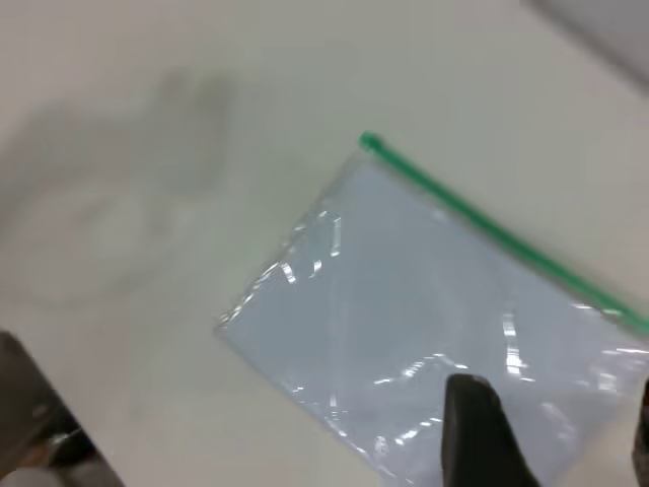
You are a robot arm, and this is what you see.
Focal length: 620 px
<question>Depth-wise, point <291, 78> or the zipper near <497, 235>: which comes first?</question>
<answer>the zipper near <497, 235></answer>
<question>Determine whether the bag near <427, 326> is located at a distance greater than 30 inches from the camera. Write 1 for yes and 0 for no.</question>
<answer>0</answer>
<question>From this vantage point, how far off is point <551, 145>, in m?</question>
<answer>0.542 metres</answer>
